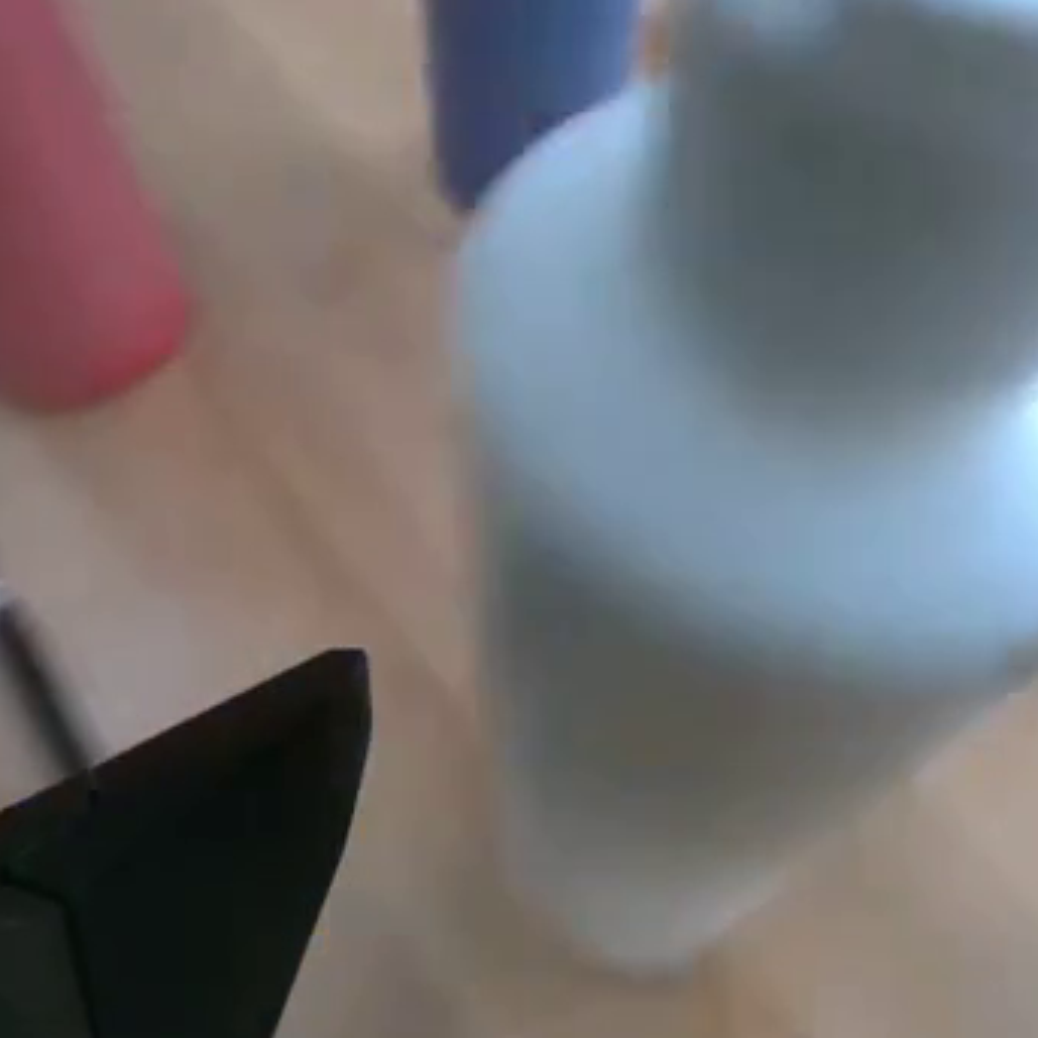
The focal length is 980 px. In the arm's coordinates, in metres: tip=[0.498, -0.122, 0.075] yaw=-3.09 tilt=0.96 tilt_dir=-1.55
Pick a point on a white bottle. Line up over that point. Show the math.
White bottle: pixel (824, 349)
Going straight down, the gripper lands at: (680, 864)
Offset right in the image ≈ -0.005 m (as if seen from straight overhead; perspective puts the point's pixel right of the landing spot)
Offset up in the image ≈ -0.012 m (as if seen from straight overhead; perspective puts the point's pixel above the landing spot)
Image right, in the arm's axes = (cos(yaw), sin(yaw)) = (cos(-3.09), sin(-3.09)) = (-0.999, -0.052)
Image up, in the arm's axes = (-sin(yaw), cos(yaw)) = (0.052, -0.999)
Move = offset right × image right + offset up × image up = -0.005 × (-0.999, -0.052) + (-0.012) × (0.052, -0.999) = (0.004, 0.012) m
Target = tip + move = (0.498, -0.122) + (0.004, 0.012) = (0.502, -0.110) m
Length of the move = √(0.004² + 0.012²) = 0.013 m
Lined up before moving (within 0.02 m)? 0.013 < 0.02, so yes
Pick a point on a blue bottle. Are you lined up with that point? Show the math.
Blue bottle: pixel (531, 25)
Going straight down, the gripper lands at: (680, 864)
Offset right in the image ≈ -0.034 m
Offset up in the image ≈ 0.153 m
Image right, in the arm's axes = (cos(yaw), sin(yaw)) = (cos(-3.09), sin(-3.09)) = (-0.999, -0.052)
Image up, in the arm's axes = (-sin(yaw), cos(yaw)) = (0.052, -0.999)
Move = offset right × image right + offset up × image up = -0.034 × (-0.999, -0.052) + 0.153 × (0.052, -0.999) = (0.042, -0.151) m
Target = tip + move = (0.498, -0.122) + (0.042, -0.151) = (0.540, -0.273) m
Length of the move = √(0.042² + (-0.151)²) = 0.157 m
Lined up (within 0.02 m)? 0.157 ≥ 0.02, so no
